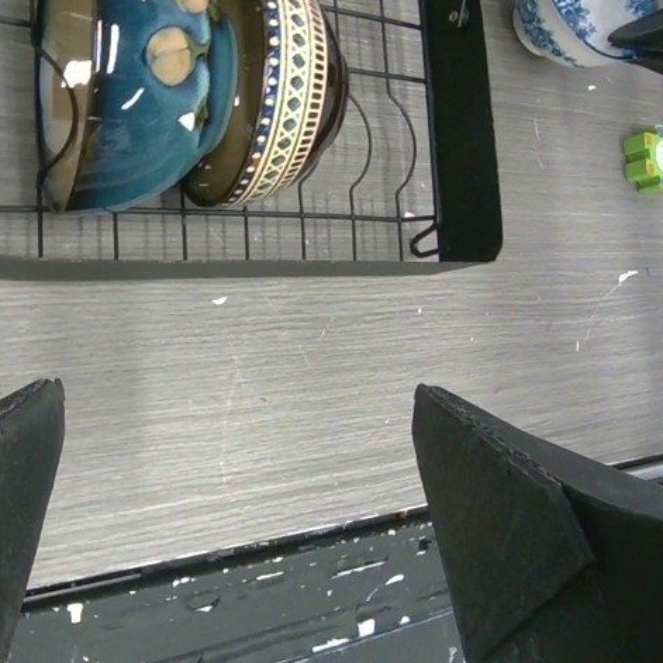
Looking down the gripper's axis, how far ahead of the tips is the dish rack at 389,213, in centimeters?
About 23.3 cm
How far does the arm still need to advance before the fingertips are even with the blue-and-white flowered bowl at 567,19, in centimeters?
About 34.4 cm
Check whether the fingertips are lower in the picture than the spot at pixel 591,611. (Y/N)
N
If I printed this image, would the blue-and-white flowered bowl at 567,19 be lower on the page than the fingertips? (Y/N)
N
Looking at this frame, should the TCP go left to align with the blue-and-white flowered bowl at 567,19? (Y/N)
N
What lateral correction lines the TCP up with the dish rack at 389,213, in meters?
Right: 0.097 m
